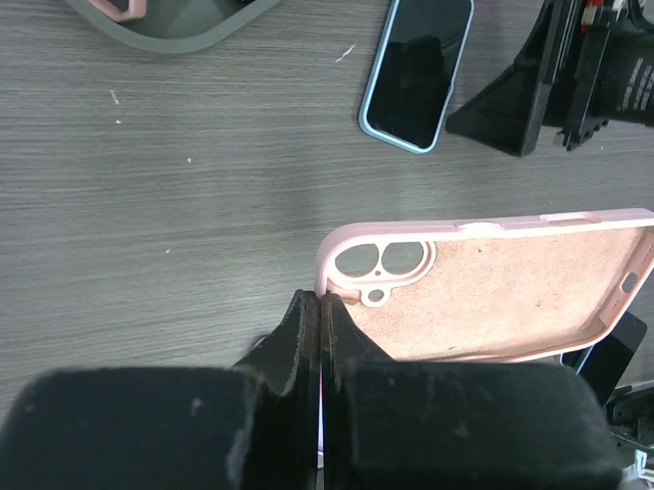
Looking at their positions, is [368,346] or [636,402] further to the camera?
[636,402]

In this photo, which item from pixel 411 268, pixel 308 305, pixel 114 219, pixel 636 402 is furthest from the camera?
pixel 636 402

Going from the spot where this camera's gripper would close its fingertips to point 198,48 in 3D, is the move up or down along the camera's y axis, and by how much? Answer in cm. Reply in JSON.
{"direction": "up", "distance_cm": 14.5}

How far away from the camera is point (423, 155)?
37.3cm

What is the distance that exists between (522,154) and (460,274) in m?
0.17

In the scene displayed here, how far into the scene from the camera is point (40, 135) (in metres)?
0.28

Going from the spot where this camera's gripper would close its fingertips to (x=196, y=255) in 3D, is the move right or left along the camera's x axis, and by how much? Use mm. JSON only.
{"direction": "left", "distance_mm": 102}

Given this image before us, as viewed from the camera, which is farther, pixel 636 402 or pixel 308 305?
pixel 636 402

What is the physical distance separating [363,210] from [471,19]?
20.3 centimetres

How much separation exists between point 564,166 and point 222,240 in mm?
362

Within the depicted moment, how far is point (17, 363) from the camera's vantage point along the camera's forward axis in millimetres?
290

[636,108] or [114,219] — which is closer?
[636,108]

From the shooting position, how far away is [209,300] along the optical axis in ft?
1.07

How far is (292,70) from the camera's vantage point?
1.077 ft

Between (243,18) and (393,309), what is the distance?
8.49 inches

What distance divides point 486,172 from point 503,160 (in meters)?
0.02

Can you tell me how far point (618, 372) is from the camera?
0.46m

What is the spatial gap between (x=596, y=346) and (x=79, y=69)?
557 millimetres

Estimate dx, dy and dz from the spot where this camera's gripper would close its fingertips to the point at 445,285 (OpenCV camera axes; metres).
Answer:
(0.050, -0.003, 0.010)

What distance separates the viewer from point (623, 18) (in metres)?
0.26

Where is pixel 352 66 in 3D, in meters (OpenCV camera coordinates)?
(0.021, -0.155, 0.343)

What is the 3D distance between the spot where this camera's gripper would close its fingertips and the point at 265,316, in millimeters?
204

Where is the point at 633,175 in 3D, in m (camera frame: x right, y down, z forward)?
(0.352, -0.083, 0.458)

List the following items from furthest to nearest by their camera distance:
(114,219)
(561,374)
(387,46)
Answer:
(387,46) > (114,219) > (561,374)

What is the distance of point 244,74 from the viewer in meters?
0.32

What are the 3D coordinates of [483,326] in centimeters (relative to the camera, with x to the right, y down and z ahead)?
(7.0, 3.6, 18.0)

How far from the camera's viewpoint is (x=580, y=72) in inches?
10.24
